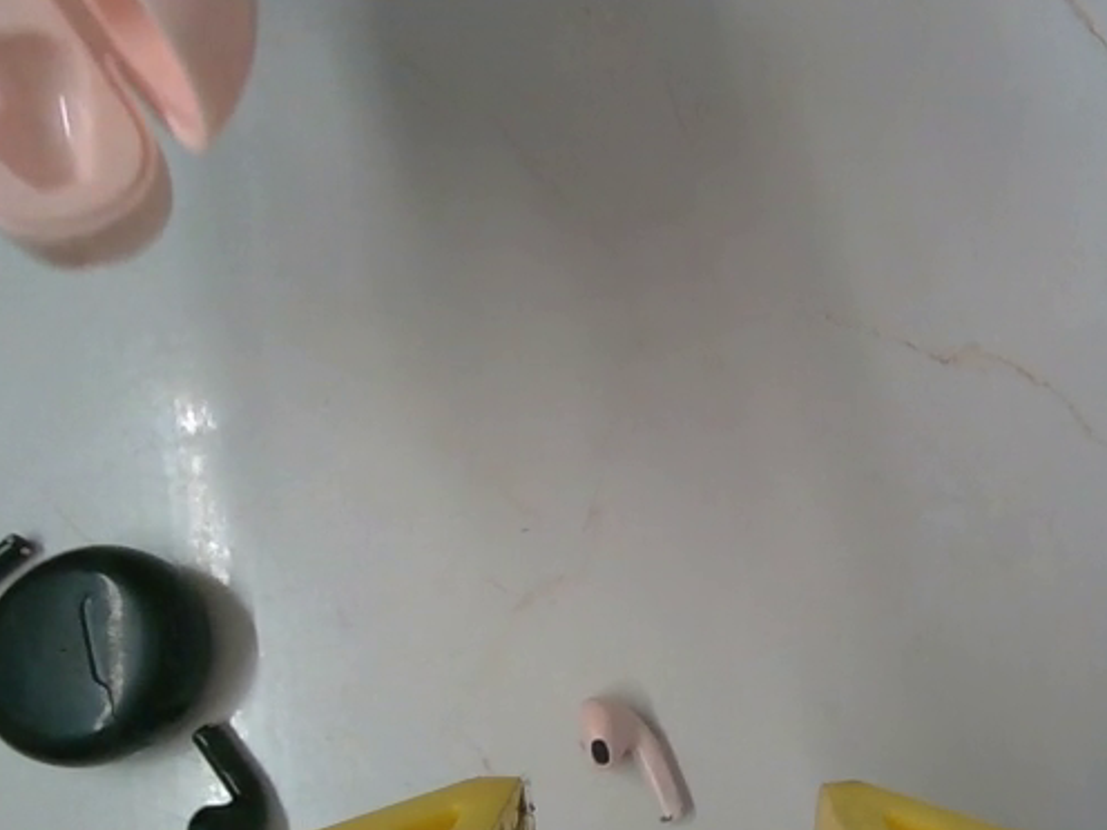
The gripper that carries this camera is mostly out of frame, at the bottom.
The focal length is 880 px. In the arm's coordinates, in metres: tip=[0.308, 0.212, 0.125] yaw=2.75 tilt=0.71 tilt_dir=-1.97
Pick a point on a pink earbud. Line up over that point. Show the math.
Pink earbud: at (621, 728)
Where the gripper would land: (661, 773)
Error right in the picture ≈ -0.009 m
Error up in the picture ≈ 0.009 m
Picture right, in the arm's axes = (cos(yaw), sin(yaw)) = (cos(2.75), sin(2.75)) = (-0.924, 0.382)
Picture up, in the arm's axes = (-sin(yaw), cos(yaw)) = (-0.382, -0.924)
Move = error right * picture right + error up * picture up = -0.009 * (-0.924, 0.382) + 0.009 * (-0.382, -0.924) = (0.005, -0.012) m
Goal = tip + move = (0.308, 0.212) + (0.005, -0.012) = (0.313, 0.200) m
Length of the move = sqrt(0.005^2 + (-0.012)^2) = 0.013 m
Already lined up (within 0.02 m)? 0.013 < 0.02, so yes
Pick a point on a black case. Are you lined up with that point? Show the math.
Black case: at (90, 652)
Where the gripper would land: (661, 773)
Error right in the picture ≈ -0.125 m
Error up in the picture ≈ 0.023 m
Picture right, in the arm's axes = (cos(yaw), sin(yaw)) = (cos(2.75), sin(2.75)) = (-0.924, 0.382)
Picture up, in the arm's axes = (-sin(yaw), cos(yaw)) = (-0.382, -0.924)
Move = error right * picture right + error up * picture up = -0.125 * (-0.924, 0.382) + 0.023 * (-0.382, -0.924) = (0.107, -0.069) m
Goal = tip + move = (0.308, 0.212) + (0.107, -0.069) = (0.415, 0.143) m
Length of the move = sqrt(0.107^2 + (-0.069)^2) = 0.127 m
Lined up (within 0.02 m)? 0.127 >= 0.02, so no
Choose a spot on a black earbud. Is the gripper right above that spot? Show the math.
Black earbud: at (237, 790)
Where the gripper would land: (661, 773)
Error right in the picture ≈ -0.096 m
Error up in the picture ≈ -0.006 m
Picture right, in the arm's axes = (cos(yaw), sin(yaw)) = (cos(2.75), sin(2.75)) = (-0.924, 0.382)
Picture up, in the arm's axes = (-sin(yaw), cos(yaw)) = (-0.382, -0.924)
Move = error right * picture right + error up * picture up = -0.096 * (-0.924, 0.382) + (-0.006) * (-0.382, -0.924) = (0.091, -0.031) m
Goal = tip + move = (0.308, 0.212) + (0.091, -0.031) = (0.399, 0.181) m
Length of the move = sqrt(0.091^2 + (-0.031)^2) = 0.096 m
Lined up (within 0.02 m)? 0.096 >= 0.02, so no
